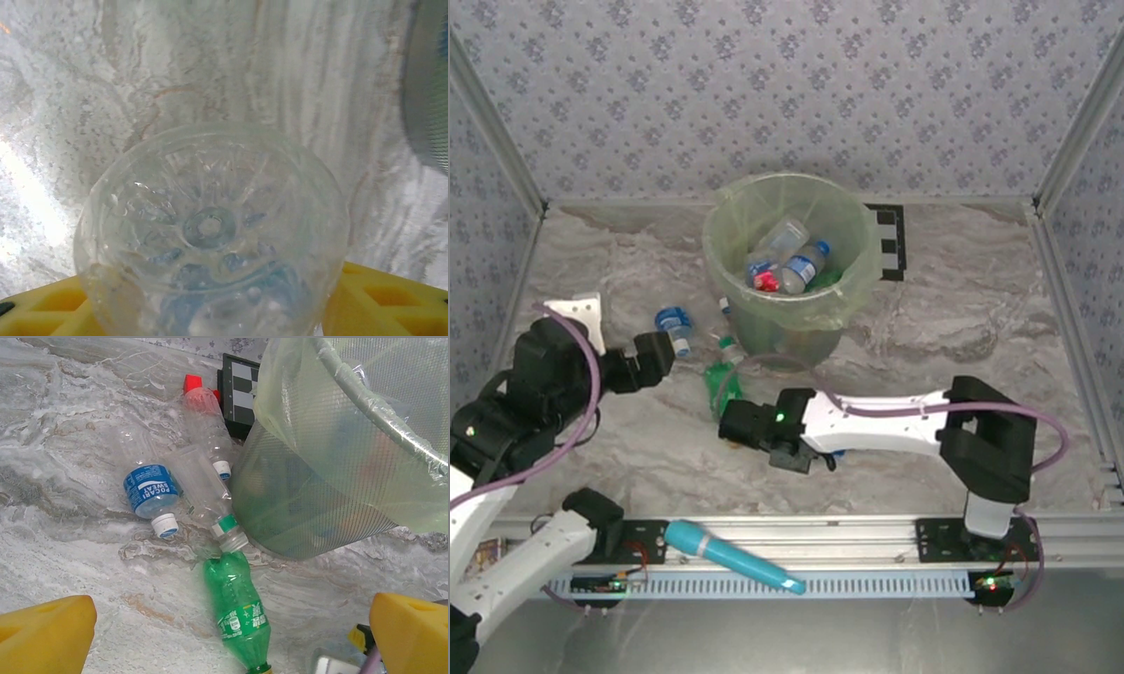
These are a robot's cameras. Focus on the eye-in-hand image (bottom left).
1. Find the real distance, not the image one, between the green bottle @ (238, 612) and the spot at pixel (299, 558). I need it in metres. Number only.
0.149
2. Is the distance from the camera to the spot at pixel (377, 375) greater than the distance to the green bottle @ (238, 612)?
Yes.
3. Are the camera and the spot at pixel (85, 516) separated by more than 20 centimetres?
Yes.
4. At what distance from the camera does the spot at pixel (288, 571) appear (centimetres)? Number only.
42.7
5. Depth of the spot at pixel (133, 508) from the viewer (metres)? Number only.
0.357
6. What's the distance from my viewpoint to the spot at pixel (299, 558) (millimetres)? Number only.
421
